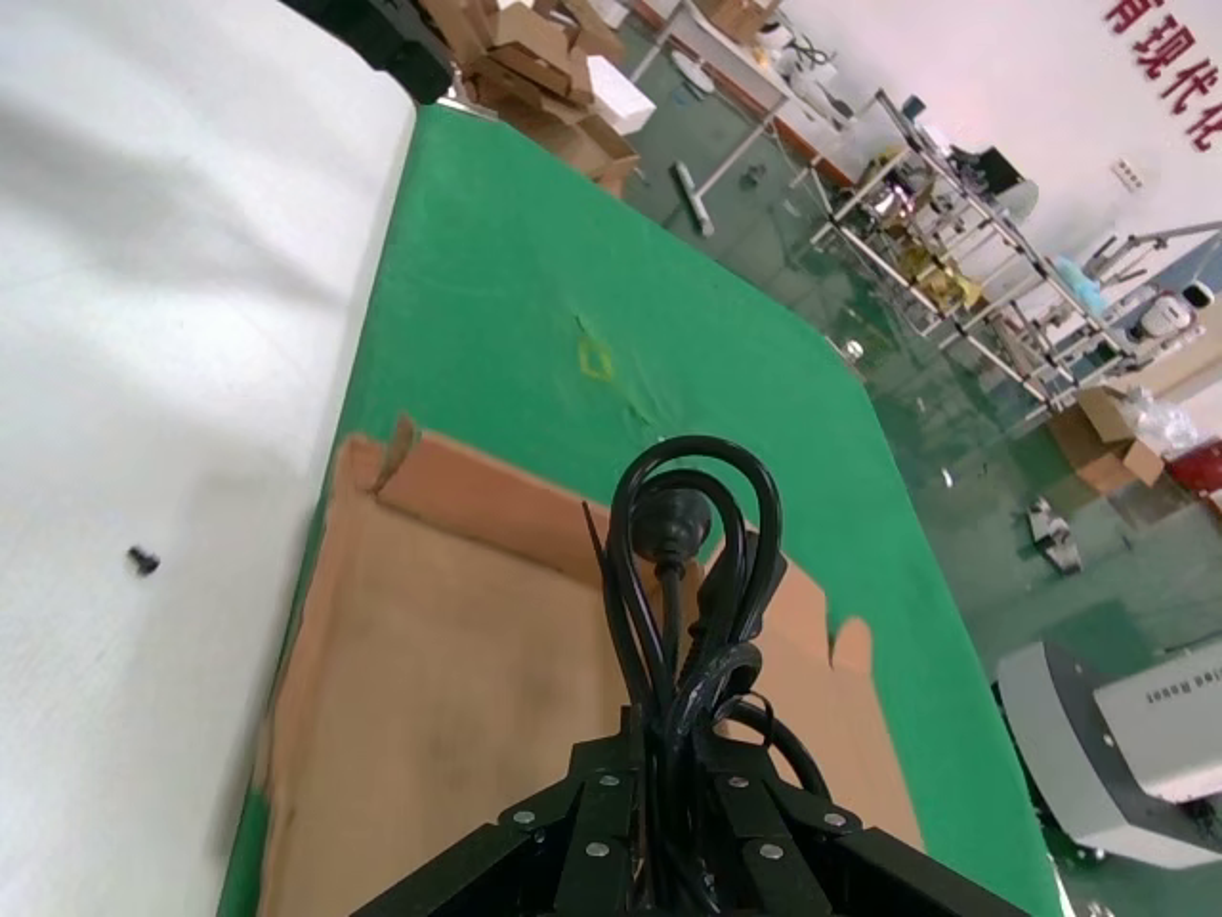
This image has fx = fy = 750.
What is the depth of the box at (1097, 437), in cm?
467.2
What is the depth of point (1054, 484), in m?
4.261
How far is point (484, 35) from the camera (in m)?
1.492
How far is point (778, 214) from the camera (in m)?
4.084
